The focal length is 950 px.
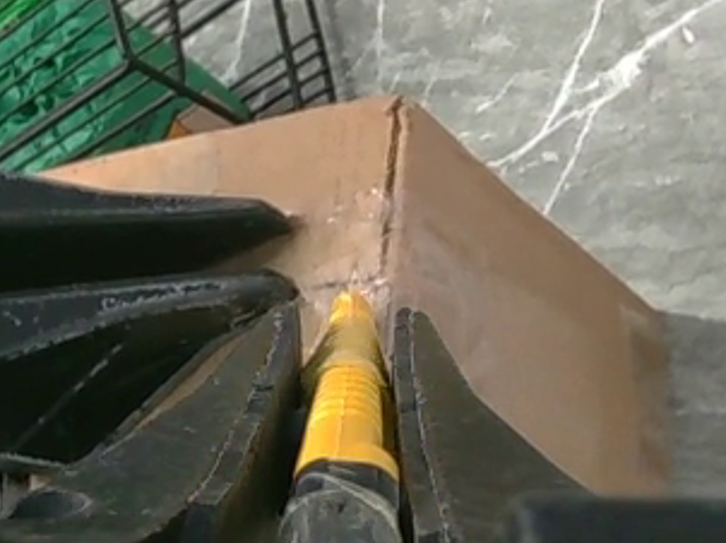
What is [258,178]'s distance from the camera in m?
0.25

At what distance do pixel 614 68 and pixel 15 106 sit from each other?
0.30 meters

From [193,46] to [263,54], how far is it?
0.07 m

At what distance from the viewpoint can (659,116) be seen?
16.76 inches

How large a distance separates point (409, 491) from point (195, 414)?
1.11 inches

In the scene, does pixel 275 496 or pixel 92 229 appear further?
pixel 92 229

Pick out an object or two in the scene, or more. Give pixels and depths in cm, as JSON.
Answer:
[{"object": "yellow utility knife", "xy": [347, 414], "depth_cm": 10.5}]

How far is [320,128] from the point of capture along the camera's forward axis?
0.806 ft

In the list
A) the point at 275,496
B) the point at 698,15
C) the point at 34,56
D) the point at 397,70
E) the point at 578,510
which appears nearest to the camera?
the point at 578,510

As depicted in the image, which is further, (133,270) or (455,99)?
(455,99)

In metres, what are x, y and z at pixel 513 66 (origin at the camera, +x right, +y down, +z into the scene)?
(0.077, -0.105, 0.478)

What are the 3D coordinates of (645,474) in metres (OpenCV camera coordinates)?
(0.105, 0.076, 0.355)

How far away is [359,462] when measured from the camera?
93 mm

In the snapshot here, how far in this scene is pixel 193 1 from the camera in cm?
63.5

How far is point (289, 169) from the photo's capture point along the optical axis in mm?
246

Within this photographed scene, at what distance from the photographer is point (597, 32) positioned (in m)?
0.46

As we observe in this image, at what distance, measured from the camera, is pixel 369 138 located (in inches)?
9.28
